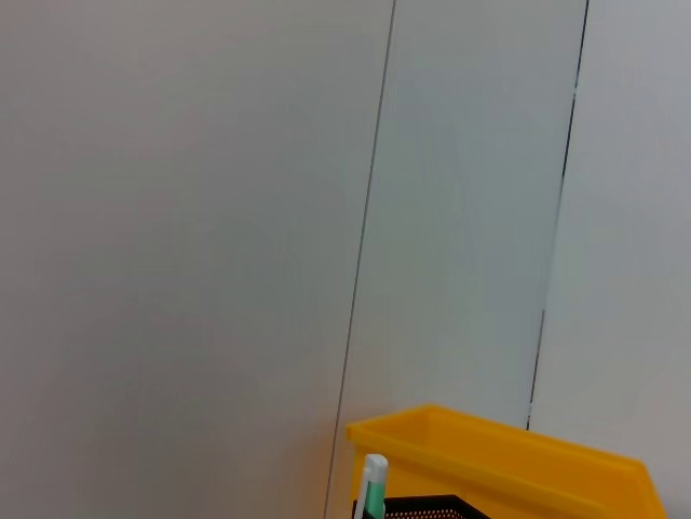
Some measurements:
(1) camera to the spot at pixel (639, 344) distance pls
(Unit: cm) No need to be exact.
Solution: about 80 centimeters
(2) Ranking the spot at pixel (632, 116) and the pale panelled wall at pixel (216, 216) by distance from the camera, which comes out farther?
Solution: the spot at pixel (632, 116)
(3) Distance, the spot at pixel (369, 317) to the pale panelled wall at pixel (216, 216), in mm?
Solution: about 194 millimeters
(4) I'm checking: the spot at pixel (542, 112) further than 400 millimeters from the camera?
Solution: yes
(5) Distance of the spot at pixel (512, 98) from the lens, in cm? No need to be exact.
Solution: about 72 centimeters
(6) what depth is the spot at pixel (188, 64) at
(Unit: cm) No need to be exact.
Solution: about 39 centimeters
